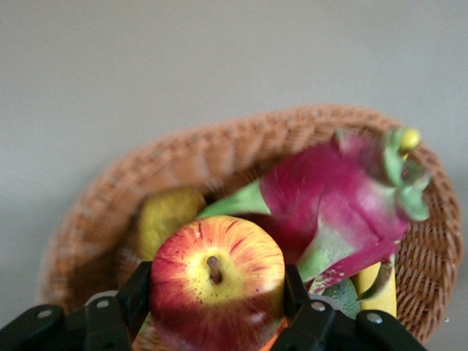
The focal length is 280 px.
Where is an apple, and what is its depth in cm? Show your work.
Location: (216, 284)
Opposite edges: (150, 283), (284, 283)
Size in the image = 284 - 150 = 134 px
Actual size ≈ 6.1 cm
Distance = focal length * actual size / size in the image = 280 * 6.1 / 134 = 12.7 cm
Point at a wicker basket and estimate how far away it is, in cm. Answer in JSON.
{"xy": [90, 256], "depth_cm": 19.4}
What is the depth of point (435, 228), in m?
0.263
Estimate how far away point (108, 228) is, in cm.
20.3
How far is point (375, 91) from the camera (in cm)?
31.0
